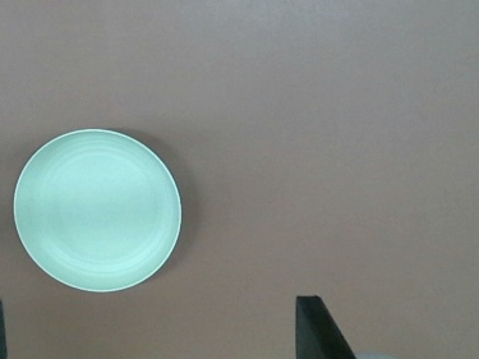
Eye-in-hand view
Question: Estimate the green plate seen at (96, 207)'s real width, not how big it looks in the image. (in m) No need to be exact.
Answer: 0.22 metres

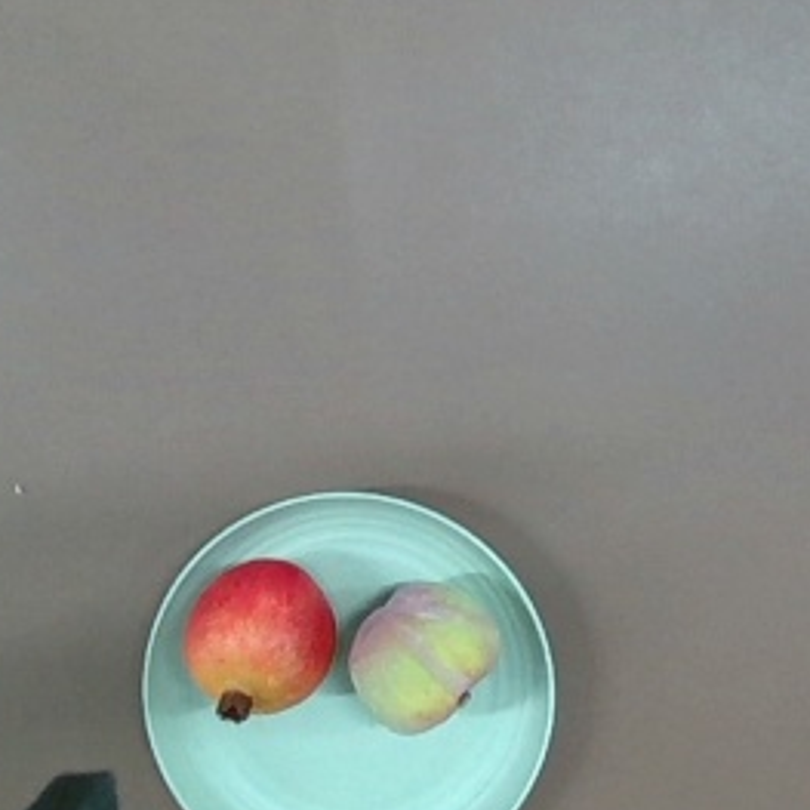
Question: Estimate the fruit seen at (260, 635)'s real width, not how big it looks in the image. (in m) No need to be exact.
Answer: 0.08 metres

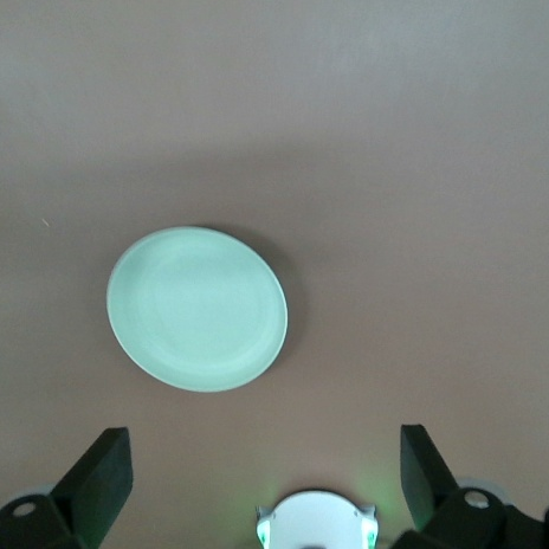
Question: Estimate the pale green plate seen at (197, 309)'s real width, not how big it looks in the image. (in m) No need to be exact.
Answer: 0.22 metres

